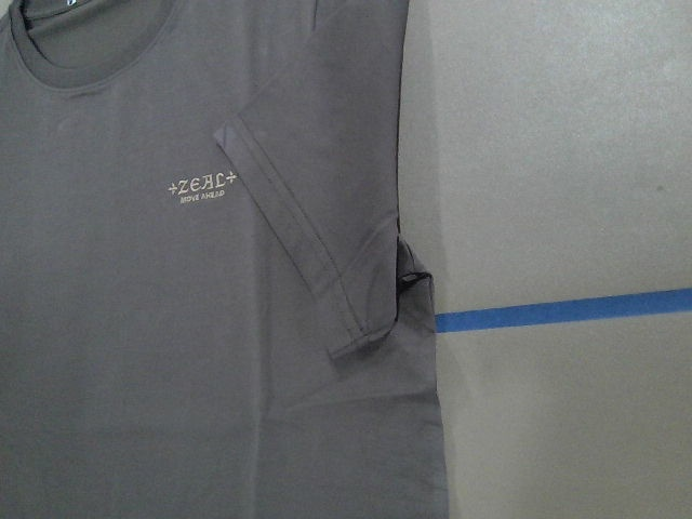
* **measured depth of the spot at pixel [315, 197]:** 298 millimeters
* **distance between the spot at pixel [341, 172] and the spot at pixel [315, 197]:** 21 millimeters
* **the spot at pixel [341, 172] range from camera:** 295 millimeters
* **the spot at pixel [315, 431] ↔ the spot at pixel [264, 281] distance:** 93 millimeters
